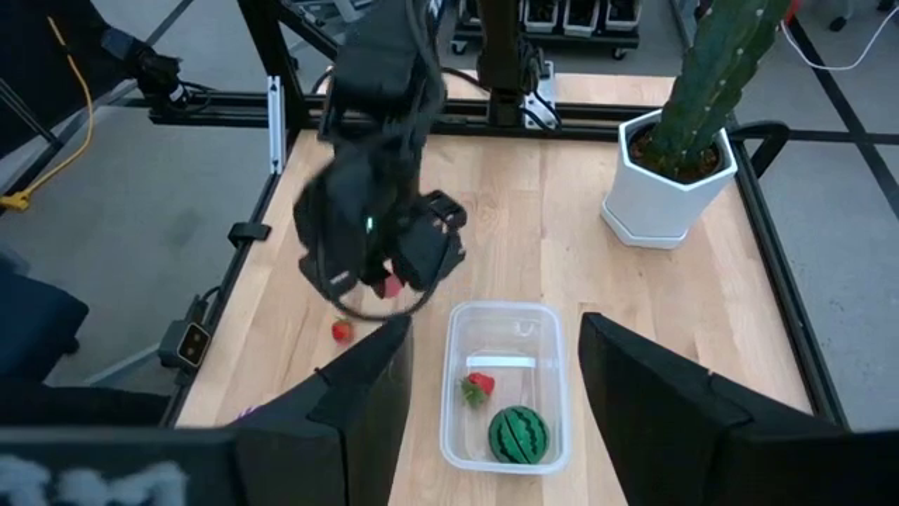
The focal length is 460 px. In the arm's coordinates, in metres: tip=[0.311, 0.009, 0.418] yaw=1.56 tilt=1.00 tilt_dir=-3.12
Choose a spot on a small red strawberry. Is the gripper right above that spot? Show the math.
Small red strawberry: at (481, 387)
Going straight down, the gripper lands: below the picture
Gap right in the picture ~ 0.003 m
Gap up in the picture ~ 0.135 m
Picture right, in the arm's axes = (cos(yaw), sin(yaw)) = (cos(1.56), sin(1.56)) = (0.011, 1.000)
Picture up, in the arm's axes = (-sin(yaw), cos(yaw)) = (-1.000, 0.011)
Move = gap right * picture right + gap up * picture up = 0.003 * (0.011, 1.000) + 0.135 * (-1.000, 0.011) = (-0.135, 0.004) m
New position = tip + move = (0.311, 0.009) + (-0.135, 0.004) = (0.176, 0.013) m
Distance to move = sqrt((-0.135)**2 + 0.004**2) = 0.135 m
Lined up (within 0.02 m)? 0.135 >= 0.02, so no
